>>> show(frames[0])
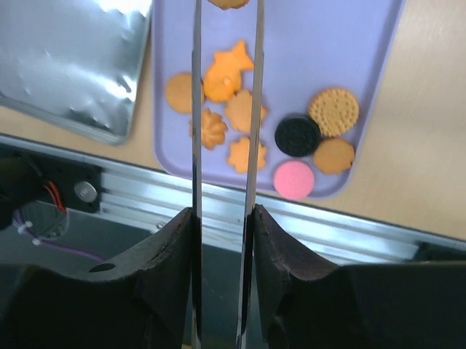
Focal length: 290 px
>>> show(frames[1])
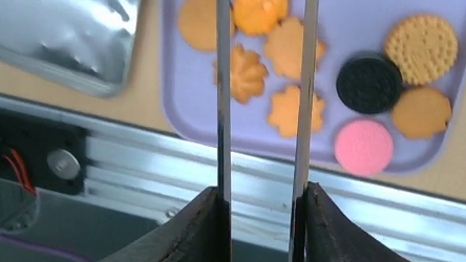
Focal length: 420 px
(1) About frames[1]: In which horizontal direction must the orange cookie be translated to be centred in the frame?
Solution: Left
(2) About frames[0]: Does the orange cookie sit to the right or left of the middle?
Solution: Right
